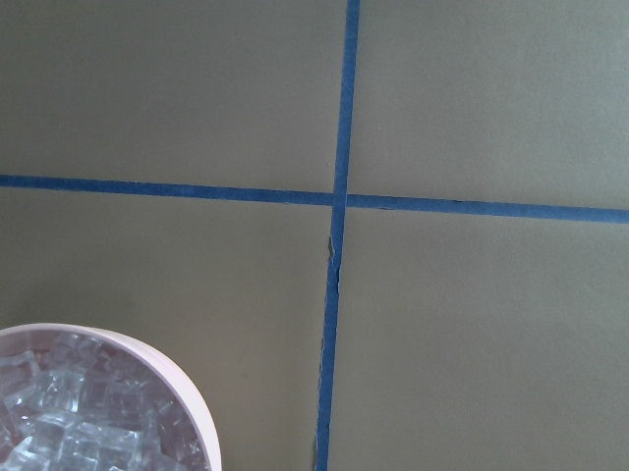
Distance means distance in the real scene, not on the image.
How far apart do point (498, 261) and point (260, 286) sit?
18.2 centimetres

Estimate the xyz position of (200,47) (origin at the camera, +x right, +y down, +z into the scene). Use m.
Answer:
(-0.093, -0.151, 0.369)

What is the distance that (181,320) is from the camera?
1.165ft

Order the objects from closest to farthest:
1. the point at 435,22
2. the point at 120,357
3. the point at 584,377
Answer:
the point at 120,357 < the point at 584,377 < the point at 435,22

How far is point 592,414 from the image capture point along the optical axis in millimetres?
332

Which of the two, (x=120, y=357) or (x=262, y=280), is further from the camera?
(x=262, y=280)

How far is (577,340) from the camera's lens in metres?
0.34

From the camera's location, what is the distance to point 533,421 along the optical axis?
33.4cm

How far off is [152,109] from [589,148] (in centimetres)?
34.2

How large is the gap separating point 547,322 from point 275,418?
0.22 metres

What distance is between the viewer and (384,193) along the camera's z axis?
0.35 metres

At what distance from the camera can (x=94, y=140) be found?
37.0 centimetres

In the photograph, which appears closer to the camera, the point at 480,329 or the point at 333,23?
the point at 480,329

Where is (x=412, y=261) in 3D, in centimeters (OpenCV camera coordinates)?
(7.4, 2.1, 34.7)

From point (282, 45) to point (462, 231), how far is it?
20.4cm

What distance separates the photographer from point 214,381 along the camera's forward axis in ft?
1.15

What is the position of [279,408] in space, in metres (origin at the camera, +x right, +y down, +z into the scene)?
(-0.027, 0.133, 0.346)

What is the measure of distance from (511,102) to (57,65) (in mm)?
368

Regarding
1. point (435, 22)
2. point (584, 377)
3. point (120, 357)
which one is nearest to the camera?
point (120, 357)

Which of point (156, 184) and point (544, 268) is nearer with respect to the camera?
point (544, 268)

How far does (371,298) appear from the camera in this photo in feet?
1.14

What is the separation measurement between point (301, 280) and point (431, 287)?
0.327 ft

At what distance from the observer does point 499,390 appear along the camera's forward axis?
13.27 inches
